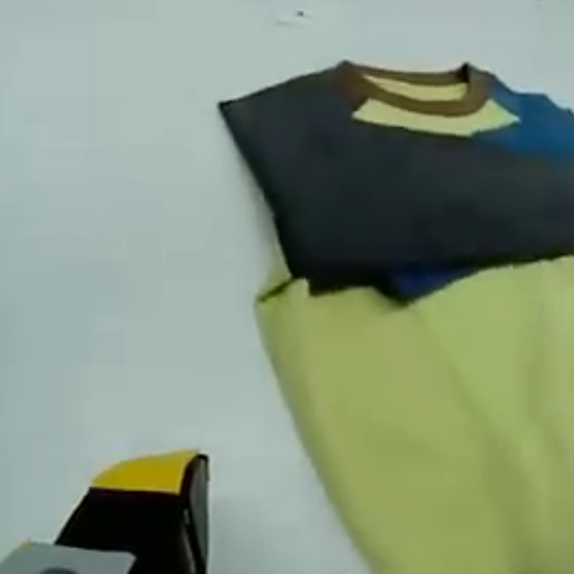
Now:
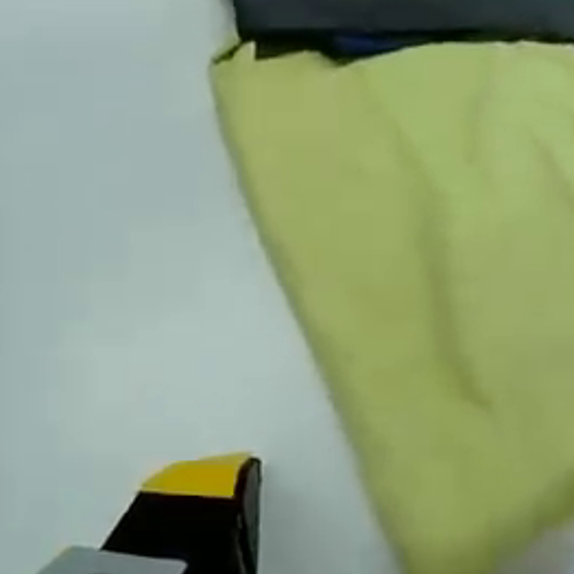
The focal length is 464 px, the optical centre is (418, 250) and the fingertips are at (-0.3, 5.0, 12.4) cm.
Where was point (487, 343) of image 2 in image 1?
out of view
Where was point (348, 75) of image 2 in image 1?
[408, 320]
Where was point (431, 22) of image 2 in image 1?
[479, 246]
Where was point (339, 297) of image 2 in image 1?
out of view
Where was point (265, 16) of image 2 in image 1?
[311, 237]
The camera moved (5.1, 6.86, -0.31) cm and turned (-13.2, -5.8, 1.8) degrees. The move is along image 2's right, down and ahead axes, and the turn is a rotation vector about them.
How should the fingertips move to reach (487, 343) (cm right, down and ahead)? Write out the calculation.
Match in image 1: out of view, so can't triangulate
Depth ~ 15.9 cm
Right of the camera = (x - centre x) * depth / focal length = (487 - 418) * 15.9 / 464 = 2.4 cm
Down from the camera = (y - centre y) * depth / focal length = (343 - 250) * 15.9 / 464 = 3.2 cm
Offset = (right, down, depth) - fingertips = (2.4, 3.2, 15.9) - (-0.3, 5.0, 12.4) = (2.7, -1.8, 3.5) cm
Between the fingers? no
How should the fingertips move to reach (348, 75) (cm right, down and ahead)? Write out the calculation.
Match in image 1: (408, 320)
Lens distortion: too large to triangulate
Depth ~ 21.0 cm
Right of the camera ~ -3.4 cm
Down from the camera ~ -8.4 cm
Offset = (right, down, depth) - fingertips = (-3.4, -8.4, 21.0) - (-0.3, 5.0, 12.4) = (-3.1, -13.4, 8.6) cm
Between the fingers? no
